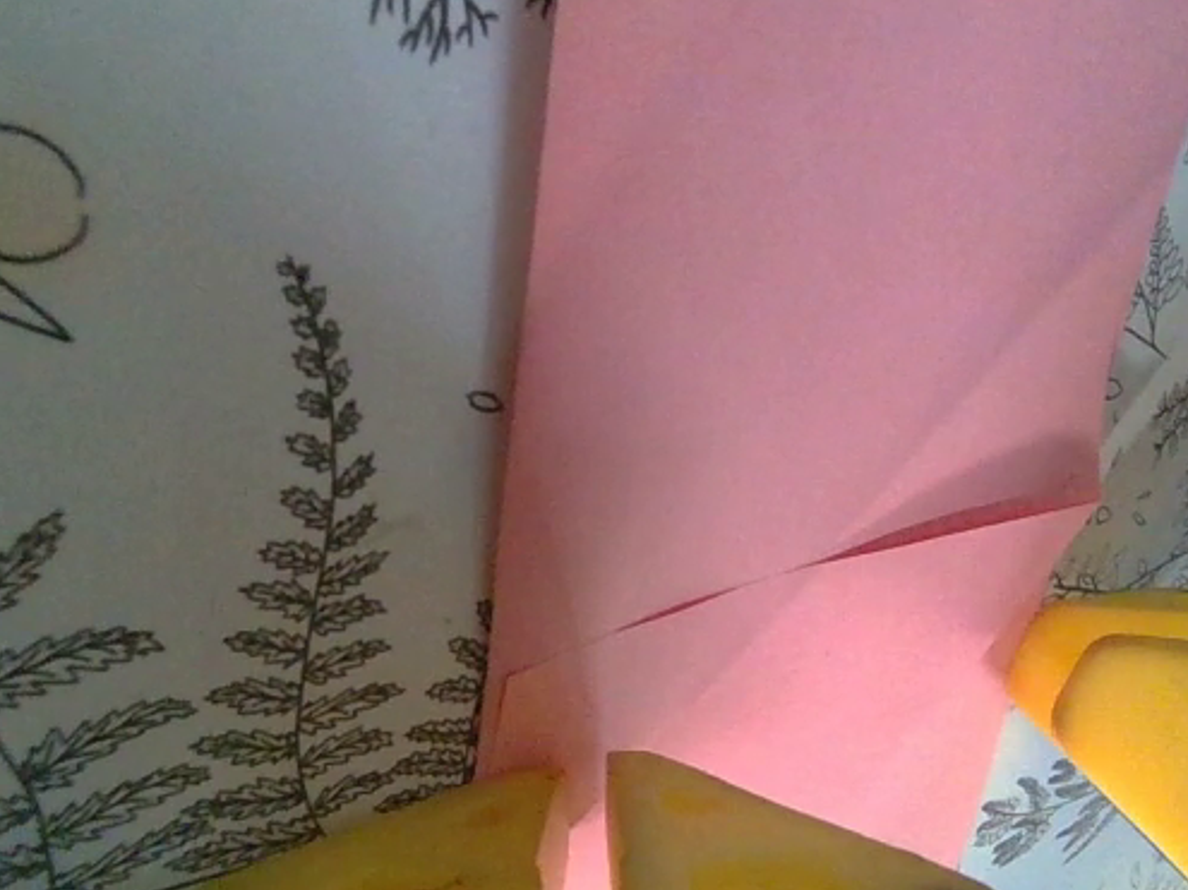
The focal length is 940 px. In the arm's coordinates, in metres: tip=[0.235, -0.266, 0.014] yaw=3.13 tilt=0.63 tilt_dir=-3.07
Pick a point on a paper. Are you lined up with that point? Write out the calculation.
Paper: pixel (817, 245)
Going straight down, the gripper lands at: (574, 795)
Error right in the picture ≈ 0.026 m
Error up in the picture ≈ 0.052 m
Picture right, in the arm's axes = (cos(yaw), sin(yaw)) = (cos(3.13), sin(3.13)) = (-1.000, 0.012)
Picture up, in the arm's axes = (-sin(yaw), cos(yaw)) = (-0.012, -1.000)
Move = error right * picture right + error up * picture up = 0.026 * (-1.000, 0.012) + 0.052 * (-0.012, -1.000) = (-0.027, -0.052) m
Target = tip + move = (0.235, -0.266) + (-0.027, -0.052) = (0.208, -0.318) m
Length of the move = sqrt((-0.027)^2 + (-0.052)^2) = 0.059 m
Lined up (within 0.02 m)? 0.059 >= 0.02, so no
